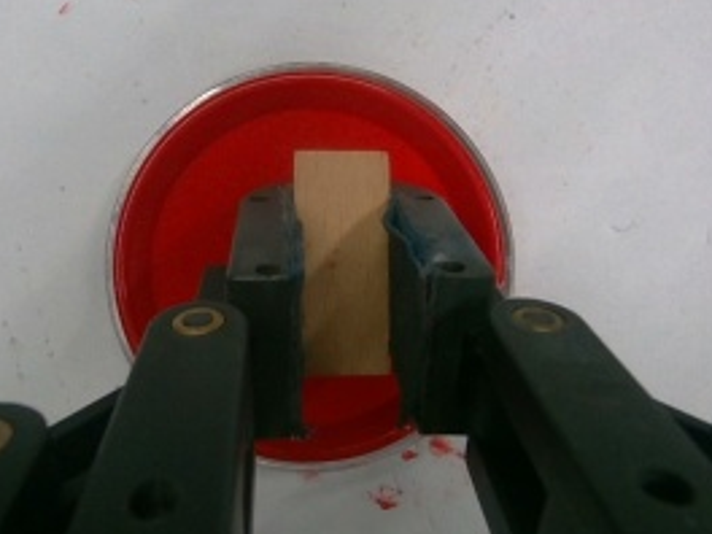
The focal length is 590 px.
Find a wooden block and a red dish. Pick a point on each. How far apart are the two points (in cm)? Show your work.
Wooden block: pixel (341, 176), depth ≈ 10.3 cm
Red dish: pixel (284, 111), depth ≈ 11.7 cm
Offset in the image plane ≈ 1.8 cm
Depth offset = 11.7 − 10.3 = 1.4 cm
Straight-line distance = √(offset in the image plane² + depth offset²) = √(1.8² + 1.4²) = 2.3 cm
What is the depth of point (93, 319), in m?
0.130
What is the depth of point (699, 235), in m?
0.123
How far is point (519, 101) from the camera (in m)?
0.125
